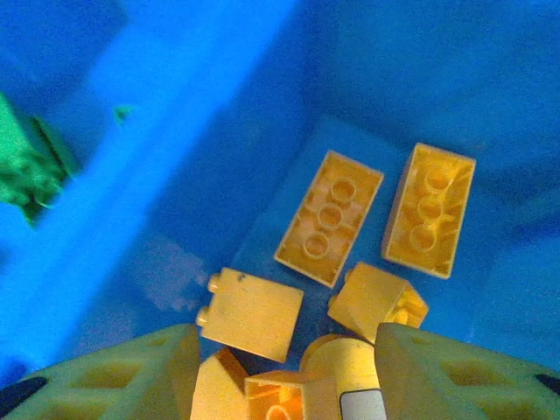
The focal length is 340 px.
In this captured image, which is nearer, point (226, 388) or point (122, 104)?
point (226, 388)

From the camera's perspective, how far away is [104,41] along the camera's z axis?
223mm

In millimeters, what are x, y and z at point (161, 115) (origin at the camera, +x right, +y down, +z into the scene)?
(-32, -26, 91)

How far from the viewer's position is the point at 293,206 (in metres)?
0.195

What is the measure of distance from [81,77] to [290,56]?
17.1cm

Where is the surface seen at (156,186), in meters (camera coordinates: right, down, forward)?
(-0.031, -0.007, 0.086)

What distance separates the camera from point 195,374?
9.0 centimetres

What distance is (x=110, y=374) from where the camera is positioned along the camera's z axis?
71 millimetres

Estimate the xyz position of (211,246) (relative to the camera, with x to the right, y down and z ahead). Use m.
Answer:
(-0.029, 0.013, 0.141)

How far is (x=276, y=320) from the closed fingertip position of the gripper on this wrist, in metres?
0.057

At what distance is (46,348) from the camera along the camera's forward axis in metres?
0.076

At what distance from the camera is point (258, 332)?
0.149 meters

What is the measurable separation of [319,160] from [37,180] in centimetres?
14.8

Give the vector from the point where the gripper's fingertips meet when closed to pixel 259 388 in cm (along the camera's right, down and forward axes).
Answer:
(-1.0, 3.5, 4.2)

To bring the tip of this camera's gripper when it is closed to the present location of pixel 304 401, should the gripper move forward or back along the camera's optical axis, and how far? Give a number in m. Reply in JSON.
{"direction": "forward", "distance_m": 0.026}

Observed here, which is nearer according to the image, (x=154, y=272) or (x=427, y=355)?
(x=427, y=355)

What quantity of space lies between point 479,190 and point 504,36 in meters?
0.095

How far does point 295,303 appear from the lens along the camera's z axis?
0.151m

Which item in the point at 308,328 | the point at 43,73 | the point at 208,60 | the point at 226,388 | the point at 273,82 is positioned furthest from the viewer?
the point at 43,73

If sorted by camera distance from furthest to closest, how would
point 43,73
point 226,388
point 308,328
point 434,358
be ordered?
1. point 43,73
2. point 308,328
3. point 226,388
4. point 434,358

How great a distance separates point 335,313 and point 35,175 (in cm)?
16.0

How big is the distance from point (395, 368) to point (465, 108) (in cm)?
12.3

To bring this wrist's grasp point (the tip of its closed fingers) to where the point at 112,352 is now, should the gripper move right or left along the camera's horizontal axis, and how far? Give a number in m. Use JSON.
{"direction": "left", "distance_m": 0.038}

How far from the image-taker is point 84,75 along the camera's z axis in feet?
0.727

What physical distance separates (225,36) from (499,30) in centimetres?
9.2

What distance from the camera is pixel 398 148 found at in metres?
0.199

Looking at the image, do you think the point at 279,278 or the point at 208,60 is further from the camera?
the point at 279,278
